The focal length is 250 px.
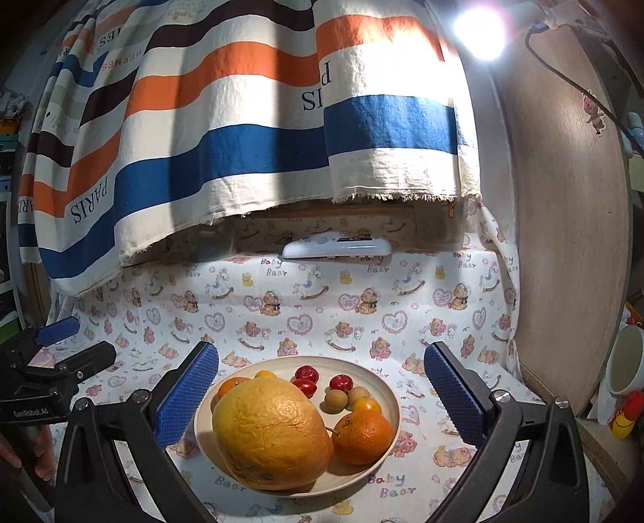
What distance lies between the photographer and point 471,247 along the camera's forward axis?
13.34 inches

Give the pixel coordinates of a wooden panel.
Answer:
(564, 241)

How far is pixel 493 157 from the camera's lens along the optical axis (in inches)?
11.47

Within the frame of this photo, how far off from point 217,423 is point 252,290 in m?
0.216

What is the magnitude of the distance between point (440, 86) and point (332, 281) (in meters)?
0.287

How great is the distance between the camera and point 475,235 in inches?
14.01

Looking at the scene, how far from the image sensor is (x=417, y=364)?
30.4cm

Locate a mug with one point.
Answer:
[623,362]

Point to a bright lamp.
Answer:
(478, 28)

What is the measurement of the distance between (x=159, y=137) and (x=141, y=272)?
0.226 m

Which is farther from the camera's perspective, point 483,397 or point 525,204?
point 525,204

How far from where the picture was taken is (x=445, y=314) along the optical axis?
0.992ft

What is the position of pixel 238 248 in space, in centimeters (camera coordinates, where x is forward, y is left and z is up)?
(41.5, 14.6, 4.0)

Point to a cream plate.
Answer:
[386,394]

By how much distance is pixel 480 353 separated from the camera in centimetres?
29.9

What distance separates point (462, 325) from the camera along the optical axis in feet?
0.955

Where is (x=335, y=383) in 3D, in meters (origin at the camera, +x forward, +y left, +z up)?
(0.249, -0.015, -0.121)

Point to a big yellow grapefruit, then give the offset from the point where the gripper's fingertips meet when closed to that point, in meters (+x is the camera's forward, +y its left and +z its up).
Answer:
(271,431), offset (-0.013, 0.030, -0.054)

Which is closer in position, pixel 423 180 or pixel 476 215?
pixel 423 180

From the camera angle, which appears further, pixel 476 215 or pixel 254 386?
pixel 476 215

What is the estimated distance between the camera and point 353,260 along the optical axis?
0.313 metres

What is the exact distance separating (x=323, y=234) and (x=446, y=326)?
24.5 cm
